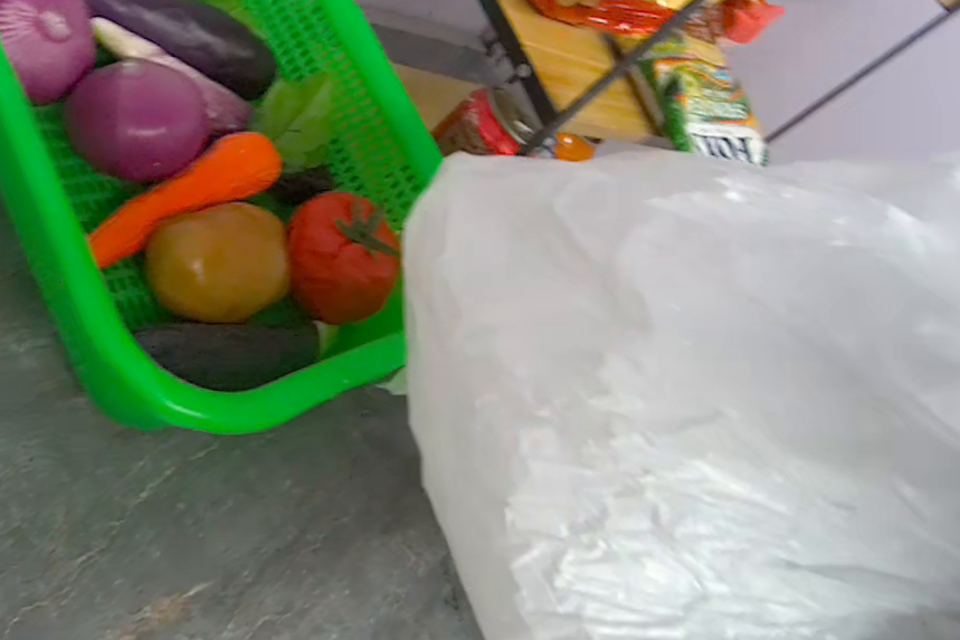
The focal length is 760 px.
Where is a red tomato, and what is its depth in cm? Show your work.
Location: (335, 273)
Edges: (339, 191), (348, 323)
Size in the image = √((348 - 339)² + (323 - 191)²) = 132 px
Real size ≈ 7.4 cm
Depth = focal length × real size / size in the image = 760 × 7.4 / 132 = 42.6 cm
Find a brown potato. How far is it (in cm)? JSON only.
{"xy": [215, 259], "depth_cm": 38.8}
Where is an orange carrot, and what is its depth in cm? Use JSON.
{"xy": [201, 178], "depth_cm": 42.1}
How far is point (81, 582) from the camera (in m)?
0.33
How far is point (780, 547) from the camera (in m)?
0.19
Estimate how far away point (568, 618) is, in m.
0.18
